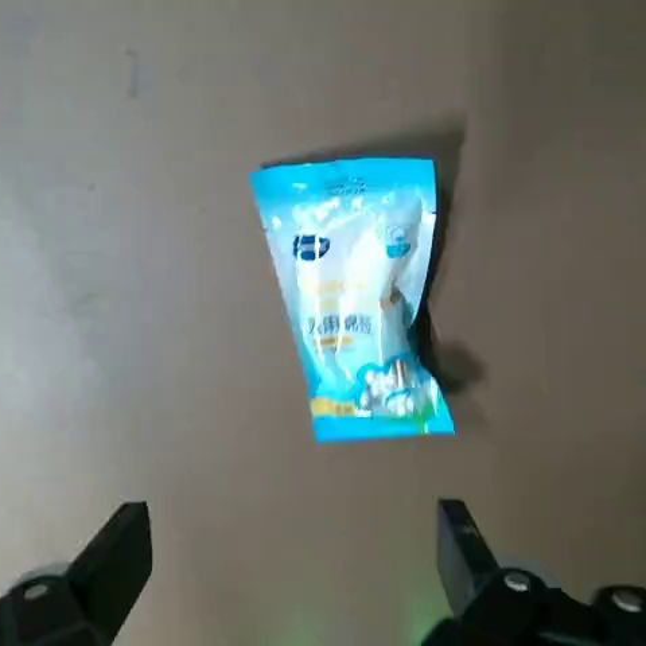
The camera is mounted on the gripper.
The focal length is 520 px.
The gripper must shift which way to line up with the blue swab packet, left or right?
right
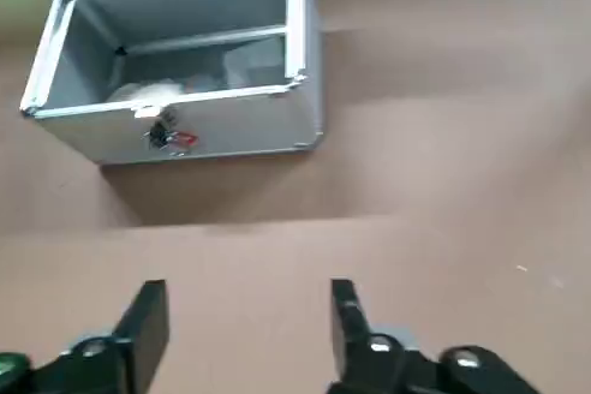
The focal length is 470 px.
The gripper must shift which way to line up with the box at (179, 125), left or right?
left
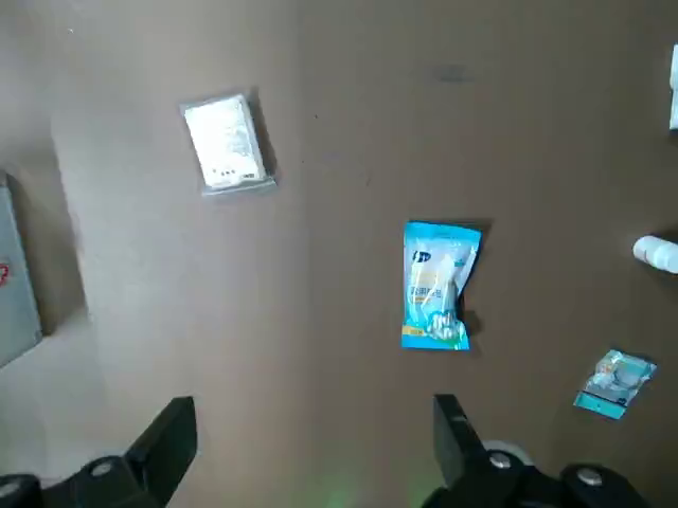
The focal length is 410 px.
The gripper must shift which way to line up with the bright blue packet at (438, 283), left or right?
right
